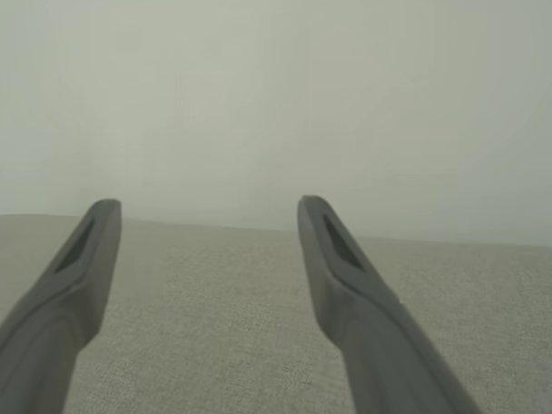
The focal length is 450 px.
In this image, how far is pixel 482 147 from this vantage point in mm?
493

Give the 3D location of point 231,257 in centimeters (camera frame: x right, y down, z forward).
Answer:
(-3.9, 4.4, 39.1)

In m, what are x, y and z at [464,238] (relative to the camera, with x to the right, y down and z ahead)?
(0.216, 0.035, 0.539)

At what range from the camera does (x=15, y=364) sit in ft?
0.207

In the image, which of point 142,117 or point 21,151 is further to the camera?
point 21,151

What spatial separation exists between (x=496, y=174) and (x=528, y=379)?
303 mm

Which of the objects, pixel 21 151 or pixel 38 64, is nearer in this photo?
pixel 38 64

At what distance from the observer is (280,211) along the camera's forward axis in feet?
1.966

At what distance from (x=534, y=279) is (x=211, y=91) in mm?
403

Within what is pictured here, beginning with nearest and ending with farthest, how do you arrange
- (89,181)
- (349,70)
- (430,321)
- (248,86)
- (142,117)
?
(430,321) → (349,70) → (248,86) → (142,117) → (89,181)

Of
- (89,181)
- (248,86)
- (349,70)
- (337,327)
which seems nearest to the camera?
(337,327)

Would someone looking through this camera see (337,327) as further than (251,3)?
No

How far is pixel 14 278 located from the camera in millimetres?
396

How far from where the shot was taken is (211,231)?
0.456 metres

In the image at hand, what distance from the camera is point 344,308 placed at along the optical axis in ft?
0.282

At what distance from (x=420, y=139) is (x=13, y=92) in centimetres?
60.7

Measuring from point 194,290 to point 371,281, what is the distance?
0.276m

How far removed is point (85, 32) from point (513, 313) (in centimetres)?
58.9

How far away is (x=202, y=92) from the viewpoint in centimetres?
56.6

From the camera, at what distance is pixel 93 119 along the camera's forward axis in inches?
25.07

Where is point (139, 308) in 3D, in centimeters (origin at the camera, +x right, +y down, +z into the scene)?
(-10.3, 7.6, 32.9)

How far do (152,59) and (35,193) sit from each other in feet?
1.158

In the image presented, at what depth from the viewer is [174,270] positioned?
0.380 m
